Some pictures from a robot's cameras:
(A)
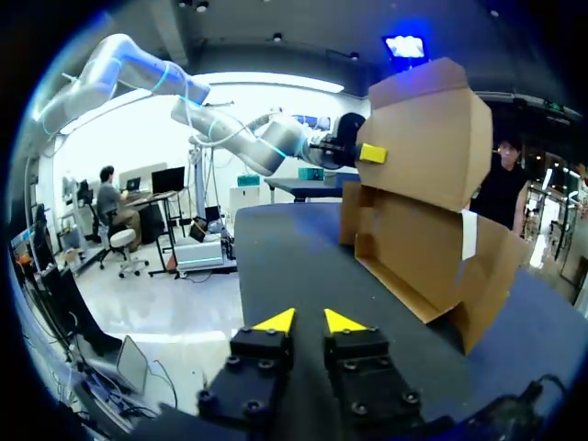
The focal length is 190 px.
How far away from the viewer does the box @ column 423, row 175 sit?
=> about 7.4 inches
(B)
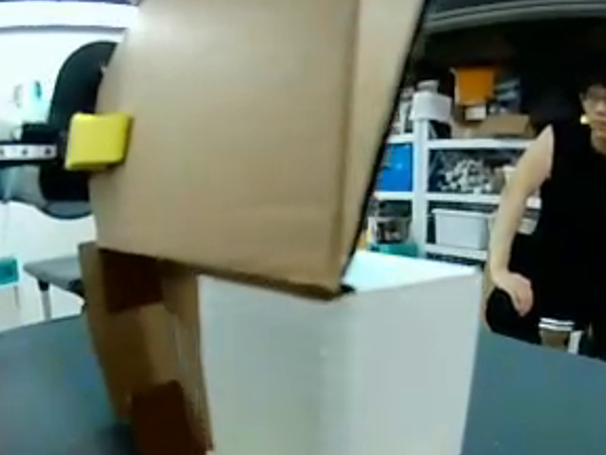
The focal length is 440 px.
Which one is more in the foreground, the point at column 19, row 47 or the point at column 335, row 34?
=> the point at column 335, row 34
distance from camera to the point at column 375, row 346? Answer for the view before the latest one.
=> about 2.9 inches
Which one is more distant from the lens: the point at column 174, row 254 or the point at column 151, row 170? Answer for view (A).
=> the point at column 151, row 170
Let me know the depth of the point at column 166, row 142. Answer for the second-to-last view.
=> about 86.4 inches
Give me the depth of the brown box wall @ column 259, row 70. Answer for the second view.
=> about 3.6 inches
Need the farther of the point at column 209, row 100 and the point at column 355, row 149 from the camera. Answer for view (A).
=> the point at column 209, row 100
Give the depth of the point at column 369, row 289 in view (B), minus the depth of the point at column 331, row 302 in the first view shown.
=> -6.3 inches
